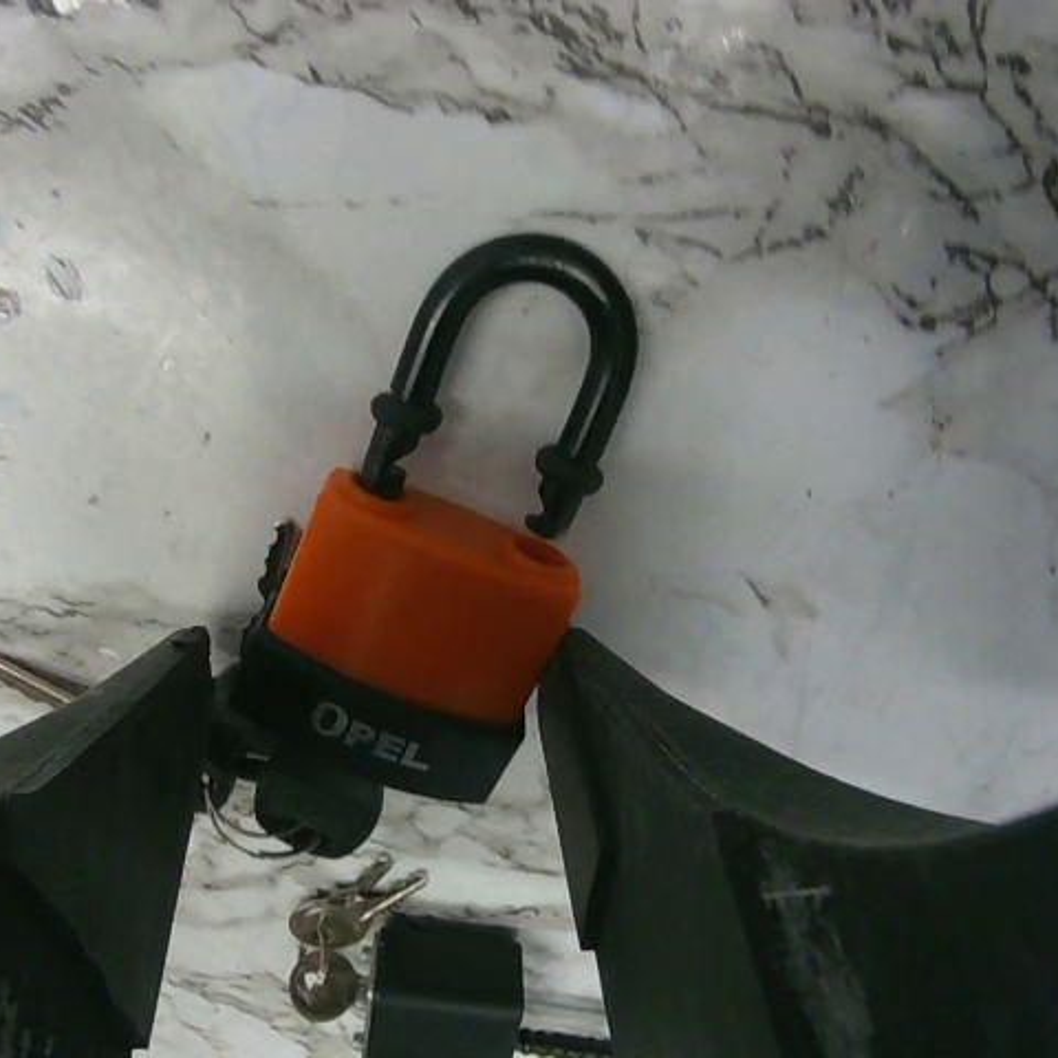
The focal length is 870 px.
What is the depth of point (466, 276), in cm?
12.1
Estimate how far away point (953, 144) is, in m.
0.109
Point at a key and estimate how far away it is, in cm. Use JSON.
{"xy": [325, 981], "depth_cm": 19.1}
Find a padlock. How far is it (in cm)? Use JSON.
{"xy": [402, 640], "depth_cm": 12.8}
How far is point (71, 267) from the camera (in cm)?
12.7
